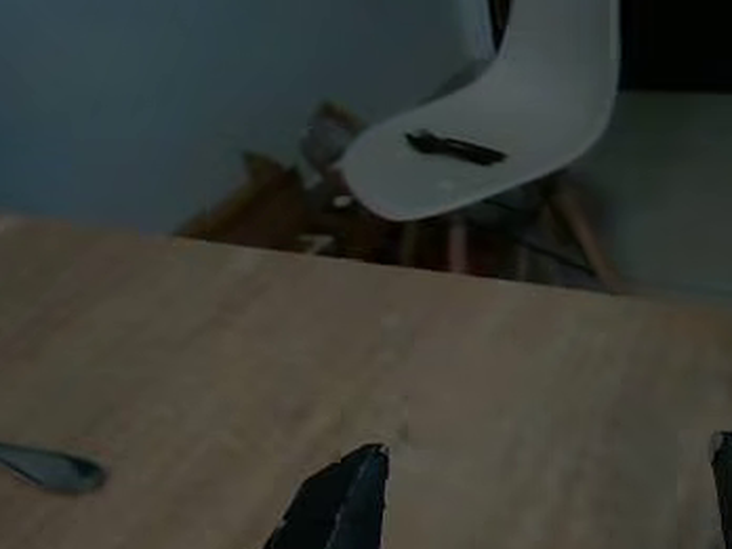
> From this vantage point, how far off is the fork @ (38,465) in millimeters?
It's about 352 mm away.
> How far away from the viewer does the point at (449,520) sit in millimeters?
Estimated at 275 mm.
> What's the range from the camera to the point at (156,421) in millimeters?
Its depth is about 366 mm.
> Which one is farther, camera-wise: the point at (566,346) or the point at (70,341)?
It's the point at (70,341).
